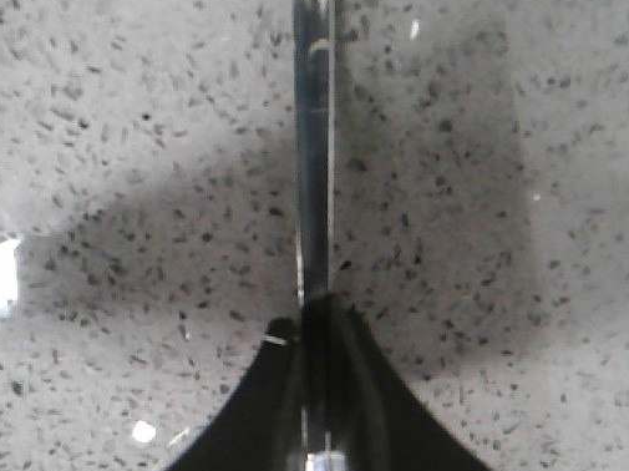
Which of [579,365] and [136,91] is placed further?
[579,365]

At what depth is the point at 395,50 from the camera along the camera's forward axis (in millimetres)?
115

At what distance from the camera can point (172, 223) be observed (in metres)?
0.121

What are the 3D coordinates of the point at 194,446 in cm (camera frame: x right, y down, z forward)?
(-1.4, 2.5, 7.6)

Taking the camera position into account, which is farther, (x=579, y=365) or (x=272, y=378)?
(x=579, y=365)

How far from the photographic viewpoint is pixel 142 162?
0.382 ft

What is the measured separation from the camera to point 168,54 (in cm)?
11.1

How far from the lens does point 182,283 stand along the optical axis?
125mm

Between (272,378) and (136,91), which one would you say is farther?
(136,91)

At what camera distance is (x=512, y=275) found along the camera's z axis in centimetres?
13.2

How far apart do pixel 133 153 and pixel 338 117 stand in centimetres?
4.0

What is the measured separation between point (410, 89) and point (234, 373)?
69 mm

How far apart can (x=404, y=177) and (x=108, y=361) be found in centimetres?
7.1

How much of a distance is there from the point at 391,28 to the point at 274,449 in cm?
7.8

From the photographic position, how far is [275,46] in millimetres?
112

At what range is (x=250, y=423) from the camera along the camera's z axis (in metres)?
0.080

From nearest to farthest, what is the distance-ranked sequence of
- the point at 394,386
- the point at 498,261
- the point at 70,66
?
the point at 394,386
the point at 70,66
the point at 498,261

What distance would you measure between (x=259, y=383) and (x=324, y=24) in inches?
2.53

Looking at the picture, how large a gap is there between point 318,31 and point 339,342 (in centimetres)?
5.6

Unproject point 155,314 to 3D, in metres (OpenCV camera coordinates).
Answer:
(-0.032, 0.016, 0.126)

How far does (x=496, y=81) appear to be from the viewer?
11.9 cm

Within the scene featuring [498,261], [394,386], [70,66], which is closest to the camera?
[394,386]

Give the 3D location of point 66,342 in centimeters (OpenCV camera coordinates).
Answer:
(-5.0, 2.1, 12.5)
